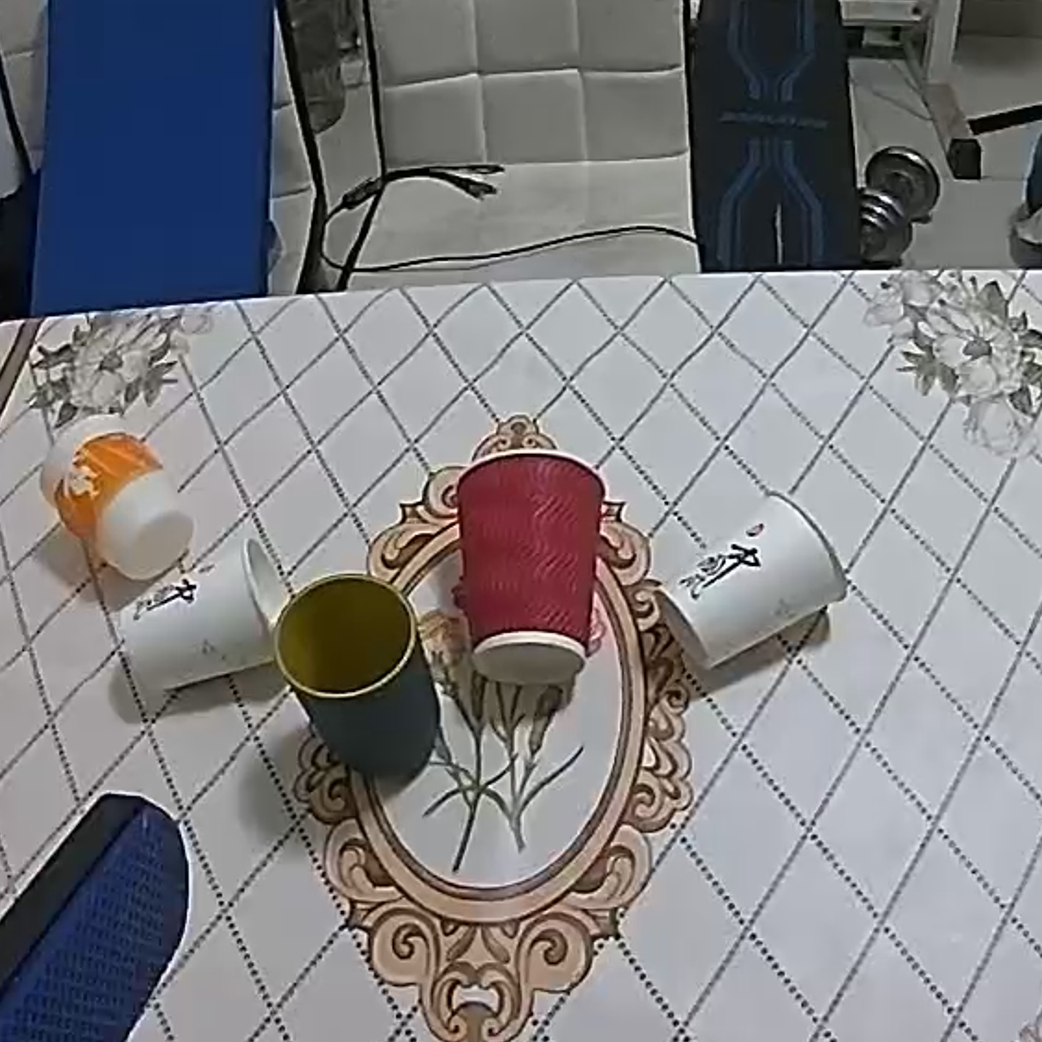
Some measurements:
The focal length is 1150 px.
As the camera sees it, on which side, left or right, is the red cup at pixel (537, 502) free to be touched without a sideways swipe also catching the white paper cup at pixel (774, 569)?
Left
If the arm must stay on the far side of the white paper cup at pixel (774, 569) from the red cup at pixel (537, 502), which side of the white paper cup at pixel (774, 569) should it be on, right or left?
Right
